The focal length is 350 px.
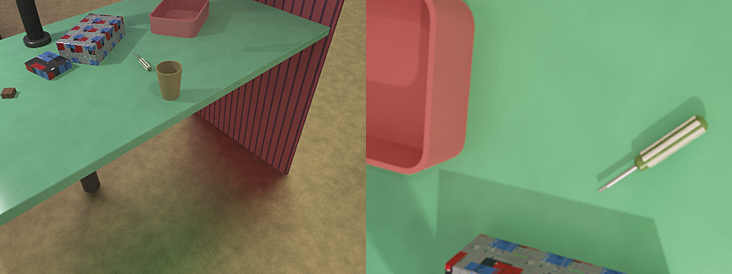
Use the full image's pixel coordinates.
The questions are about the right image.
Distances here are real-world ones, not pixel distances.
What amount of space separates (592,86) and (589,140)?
52 mm

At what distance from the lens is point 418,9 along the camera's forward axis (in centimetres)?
37.6

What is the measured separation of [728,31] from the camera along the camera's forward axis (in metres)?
0.282

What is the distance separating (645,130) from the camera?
32.1 centimetres

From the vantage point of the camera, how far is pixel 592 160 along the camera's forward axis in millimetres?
344

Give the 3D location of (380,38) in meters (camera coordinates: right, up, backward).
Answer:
(-0.177, 0.105, -0.398)

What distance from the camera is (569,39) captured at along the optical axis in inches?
13.00

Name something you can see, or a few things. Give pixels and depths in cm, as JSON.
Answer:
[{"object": "bin", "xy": [379, 70], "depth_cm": 40.6}, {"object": "screwdriver", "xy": [665, 147], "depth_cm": 30.2}]

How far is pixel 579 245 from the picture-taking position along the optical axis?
36.7cm

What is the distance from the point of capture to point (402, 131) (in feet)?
1.352

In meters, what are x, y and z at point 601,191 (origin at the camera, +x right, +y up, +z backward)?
(0.051, -0.052, -0.336)

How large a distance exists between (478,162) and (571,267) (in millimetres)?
149

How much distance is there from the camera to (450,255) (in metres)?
0.428
